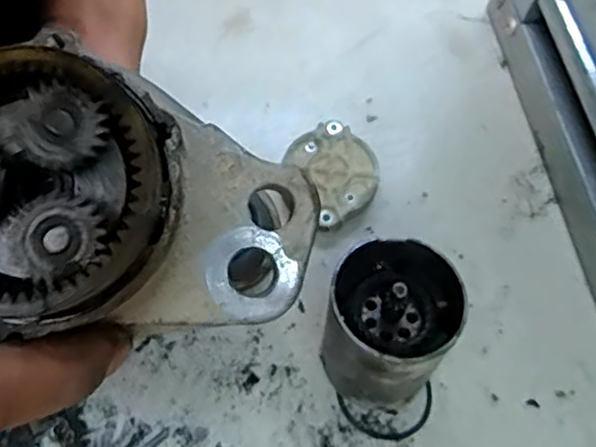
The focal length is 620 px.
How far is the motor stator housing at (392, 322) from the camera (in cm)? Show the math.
Endpoints: (394, 238), (392, 407)
True size ≈ 9.2 cm
Size in pixels = √((394 − 392)² + (407 − 238)²) = 169 px
Depth = focal length × true size / size in pixels = 620 × 9.2 / 169 = 33.8 cm
